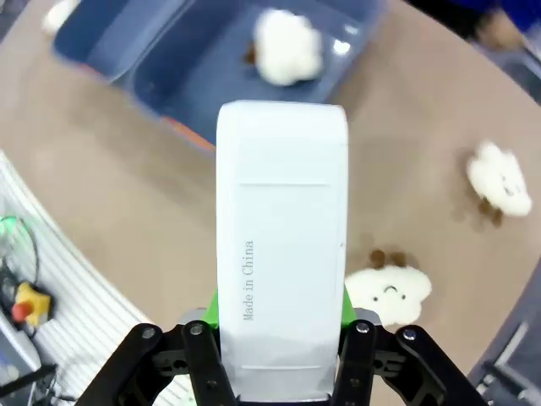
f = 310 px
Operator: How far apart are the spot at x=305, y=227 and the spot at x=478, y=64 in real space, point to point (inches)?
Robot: 17.2 in
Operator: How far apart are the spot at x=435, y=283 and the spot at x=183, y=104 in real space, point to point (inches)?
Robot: 15.8 in
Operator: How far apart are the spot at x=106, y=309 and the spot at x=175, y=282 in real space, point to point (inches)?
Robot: 11.6 in
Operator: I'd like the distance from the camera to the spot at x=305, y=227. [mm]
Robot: 101 mm
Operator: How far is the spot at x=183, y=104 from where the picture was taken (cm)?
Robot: 38.2 cm
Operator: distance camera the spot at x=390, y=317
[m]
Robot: 0.308 m
